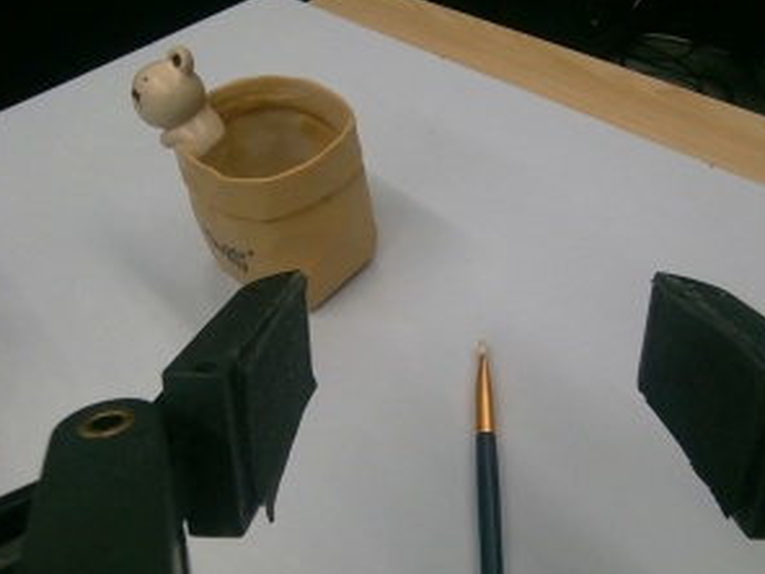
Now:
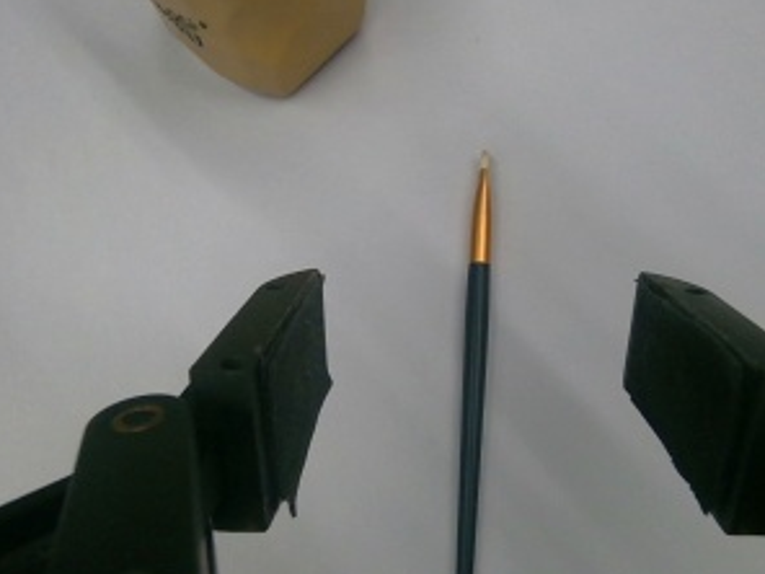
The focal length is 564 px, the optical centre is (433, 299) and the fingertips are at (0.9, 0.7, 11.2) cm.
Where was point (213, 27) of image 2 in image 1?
[258, 253]
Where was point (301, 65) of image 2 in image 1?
[325, 283]
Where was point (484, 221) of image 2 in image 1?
[486, 397]
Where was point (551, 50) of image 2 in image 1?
[530, 264]
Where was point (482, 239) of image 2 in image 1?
[485, 412]
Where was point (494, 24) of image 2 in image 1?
[482, 249]
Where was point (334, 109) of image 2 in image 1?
[352, 319]
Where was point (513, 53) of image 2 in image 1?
[499, 268]
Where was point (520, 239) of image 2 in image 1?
[522, 406]
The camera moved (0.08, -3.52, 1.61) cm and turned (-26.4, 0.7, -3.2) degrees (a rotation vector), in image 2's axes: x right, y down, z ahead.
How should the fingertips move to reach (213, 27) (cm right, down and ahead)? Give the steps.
Match in image 1: (258, 253)
Lens distortion: small
Corrected for the turn = (258, 253) rotated by (26.4, -0.7, 3.2) degrees = (232, -54)
Shift in y = -54 − 27 = -81 px
Pixels from centre = -54 − 299 = -353 px
Depth = (focal length × move down − pixels from centre × move ahead) / shift = (564 × (-3.52) − (-353) × 1.61) / (-81) = (-1985.28 − (-568.33)) / (-81) = -1416.95 / (-81) = 17.5 cm
Right of the camera = (x − centre x) × depth / focal length = (213 − 433) × 17.5 / 564 = -6.8 cm
Down from the camera = (y − centre y) × depth / focal length = (27 − 299) × 17.5 / 564 = -8.4 cm
Offset = (right, down, depth) − fingertips = (-6.8, -8.4, 17.5) − (0.9, 0.7, 11.2) = (-7.7, -9.1, 6.3) cm
Between the fingers? no
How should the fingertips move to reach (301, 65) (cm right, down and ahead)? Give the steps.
Match in image 1: (325, 283)
Lens distortion: small
Corrected for the turn = (325, 283) rotated by (26.4, -0.7, 3.2) degrees = (312, -9)
Shift in y = -9 − 65 = -74 px
Pixels from centre = -9 − 299 = -308 px
Depth = (focal length × move down − pixels from centre × move ahead) / shift = (564 × (-3.52) − (-308) × 1.61) / (-74) = (-1985.28 − (-495.88)) / (-74) = -1489.4 / (-74) = 20.1 cm
Right of the camera = (x − centre x) × depth / focal length = (301 − 433) × 20.1 / 564 = -4.7 cm
Down from the camera = (y − centre y) × depth / focal length = (65 − 299) × 20.1 / 564 = -8.3 cm
Offset = (right, down, depth) − fingertips = (-4.7, -8.3, 20.1) − (0.9, 0.7, 11.2) = (-5.6, -9.0, 8.9) cm
Between the fingers? no
